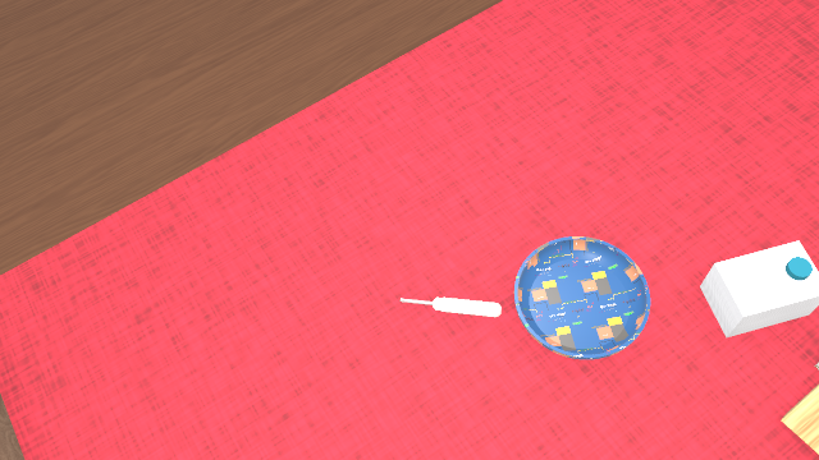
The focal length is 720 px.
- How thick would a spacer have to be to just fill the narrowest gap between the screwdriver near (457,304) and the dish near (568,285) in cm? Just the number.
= 1.5
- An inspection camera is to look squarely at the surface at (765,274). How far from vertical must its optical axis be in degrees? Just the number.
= 0
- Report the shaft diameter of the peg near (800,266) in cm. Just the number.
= 2.2
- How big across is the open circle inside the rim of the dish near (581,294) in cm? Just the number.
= 13.0
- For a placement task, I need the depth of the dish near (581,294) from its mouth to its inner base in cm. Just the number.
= 2.1
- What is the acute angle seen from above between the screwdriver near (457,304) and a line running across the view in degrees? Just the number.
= 8
